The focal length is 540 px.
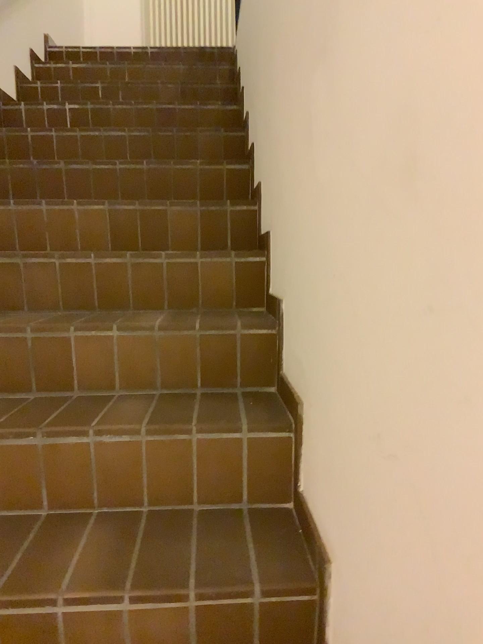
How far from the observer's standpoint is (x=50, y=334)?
1366 millimetres

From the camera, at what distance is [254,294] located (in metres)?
1.66

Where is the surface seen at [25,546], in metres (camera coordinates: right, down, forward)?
(-0.40, 0.43, 1.00)

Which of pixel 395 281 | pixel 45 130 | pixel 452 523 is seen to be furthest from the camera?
pixel 45 130

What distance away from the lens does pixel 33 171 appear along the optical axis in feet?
7.13

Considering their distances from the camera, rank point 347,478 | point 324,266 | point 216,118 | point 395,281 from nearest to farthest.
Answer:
point 395,281 < point 347,478 < point 324,266 < point 216,118

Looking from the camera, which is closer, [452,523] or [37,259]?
[452,523]

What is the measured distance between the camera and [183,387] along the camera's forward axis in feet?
4.57

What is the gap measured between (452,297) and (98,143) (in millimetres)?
2216

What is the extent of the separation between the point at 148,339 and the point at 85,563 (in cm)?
58

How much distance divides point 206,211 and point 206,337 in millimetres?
748

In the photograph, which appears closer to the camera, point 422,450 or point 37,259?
point 422,450

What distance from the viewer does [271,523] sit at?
107 centimetres

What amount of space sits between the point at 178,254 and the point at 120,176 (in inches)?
26.7

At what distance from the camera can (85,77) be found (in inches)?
118

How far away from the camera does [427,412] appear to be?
1.56 feet

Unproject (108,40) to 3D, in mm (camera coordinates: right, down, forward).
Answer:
(-1087, -2258, 4441)

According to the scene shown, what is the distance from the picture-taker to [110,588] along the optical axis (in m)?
0.88

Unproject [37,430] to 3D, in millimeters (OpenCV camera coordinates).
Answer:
(-423, 240, 1126)

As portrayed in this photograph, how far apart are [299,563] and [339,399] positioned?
1.09 feet

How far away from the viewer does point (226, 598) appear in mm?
877

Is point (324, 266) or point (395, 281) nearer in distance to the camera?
point (395, 281)

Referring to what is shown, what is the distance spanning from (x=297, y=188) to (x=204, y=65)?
8.13 feet
